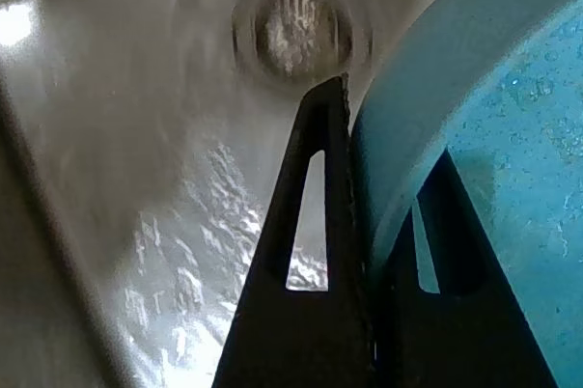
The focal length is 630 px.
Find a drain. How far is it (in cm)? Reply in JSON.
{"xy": [303, 28], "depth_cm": 52.9}
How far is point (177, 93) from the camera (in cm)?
49.7
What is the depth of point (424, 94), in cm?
9.0
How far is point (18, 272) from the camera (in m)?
0.34
